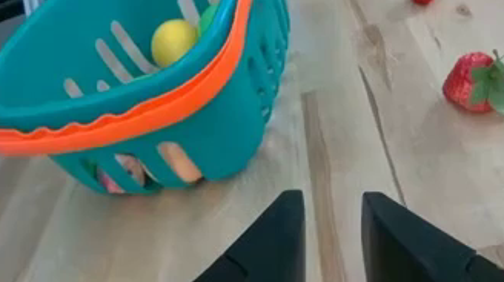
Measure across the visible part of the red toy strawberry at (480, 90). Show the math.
Real span ≈ 3.1 cm
Endpoints: (466, 109), (502, 63)
Apparent span = √((502 - 466)² + (109 - 63)²) = 58 px
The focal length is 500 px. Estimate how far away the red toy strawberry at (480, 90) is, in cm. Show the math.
Distance from the camera = focal length · real span / apparent span = 500 · 3.1 / 58 = 26.7 cm
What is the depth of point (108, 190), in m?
0.305
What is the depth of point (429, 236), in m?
0.082
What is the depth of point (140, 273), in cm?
27.1
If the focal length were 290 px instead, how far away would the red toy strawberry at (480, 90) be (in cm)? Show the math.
Distance from the camera = focal length · real span / apparent span = 290 · 3.1 / 58 = 15.5 cm
